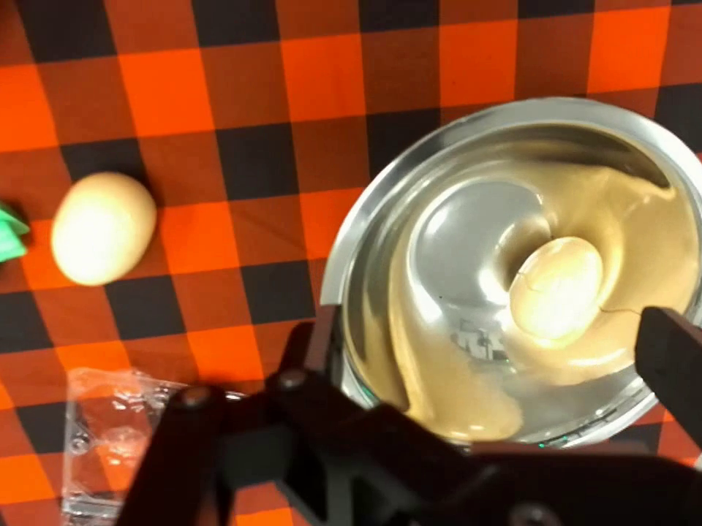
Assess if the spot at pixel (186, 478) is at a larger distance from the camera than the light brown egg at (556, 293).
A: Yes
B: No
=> B
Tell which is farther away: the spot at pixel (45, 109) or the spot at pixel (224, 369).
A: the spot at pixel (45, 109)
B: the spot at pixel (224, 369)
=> B
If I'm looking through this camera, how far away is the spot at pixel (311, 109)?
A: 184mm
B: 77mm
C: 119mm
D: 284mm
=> D
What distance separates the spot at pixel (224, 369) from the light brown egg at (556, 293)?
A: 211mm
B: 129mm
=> A
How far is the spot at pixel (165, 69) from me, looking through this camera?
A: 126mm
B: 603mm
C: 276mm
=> C
